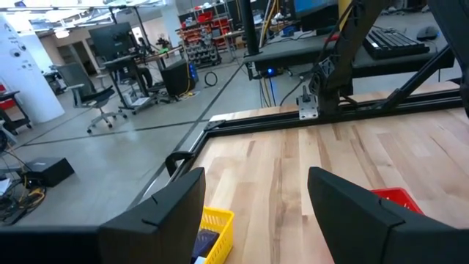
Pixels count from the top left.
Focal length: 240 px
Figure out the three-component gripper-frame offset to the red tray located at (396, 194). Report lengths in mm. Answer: 205mm to the right, 129mm down and 174mm forward to reach the red tray located at (396, 194).
